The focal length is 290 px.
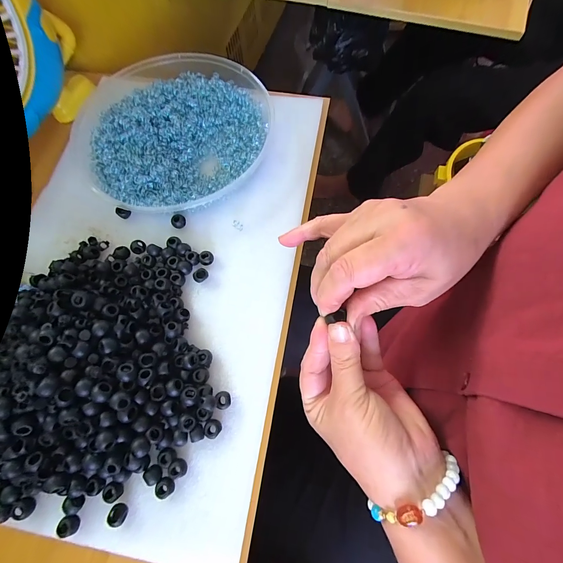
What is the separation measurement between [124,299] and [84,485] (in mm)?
165

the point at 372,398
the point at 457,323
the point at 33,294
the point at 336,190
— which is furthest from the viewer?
the point at 336,190

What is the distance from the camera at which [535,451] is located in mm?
143

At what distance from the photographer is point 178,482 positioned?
25.9 centimetres

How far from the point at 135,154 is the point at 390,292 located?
1.081 feet

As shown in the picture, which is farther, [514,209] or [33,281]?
[33,281]

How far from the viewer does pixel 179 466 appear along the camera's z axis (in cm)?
25.7

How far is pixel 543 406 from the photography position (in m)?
0.144

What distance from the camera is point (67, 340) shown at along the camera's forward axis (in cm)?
25.6

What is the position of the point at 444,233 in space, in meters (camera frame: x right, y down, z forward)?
(0.099, -0.029, 0.177)

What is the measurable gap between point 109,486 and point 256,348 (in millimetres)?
173

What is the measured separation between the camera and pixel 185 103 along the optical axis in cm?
38.4

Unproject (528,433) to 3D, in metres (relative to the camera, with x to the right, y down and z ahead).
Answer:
(0.126, 0.077, 0.148)

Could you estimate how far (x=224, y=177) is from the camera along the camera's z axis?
1.160 ft

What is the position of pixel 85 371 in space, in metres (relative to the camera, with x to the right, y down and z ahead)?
(-0.173, 0.079, 0.258)

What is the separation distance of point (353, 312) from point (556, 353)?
0.347 feet

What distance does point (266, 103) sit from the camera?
1.253 ft

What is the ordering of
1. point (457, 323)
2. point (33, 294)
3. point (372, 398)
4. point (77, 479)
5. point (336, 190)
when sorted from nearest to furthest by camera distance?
1. point (372, 398)
2. point (457, 323)
3. point (77, 479)
4. point (33, 294)
5. point (336, 190)

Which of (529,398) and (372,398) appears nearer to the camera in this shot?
(529,398)

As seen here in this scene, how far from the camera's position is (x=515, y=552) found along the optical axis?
136mm

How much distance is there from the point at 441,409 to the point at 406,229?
0.475ft

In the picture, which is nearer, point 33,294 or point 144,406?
point 144,406

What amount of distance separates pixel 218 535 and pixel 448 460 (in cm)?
19.7
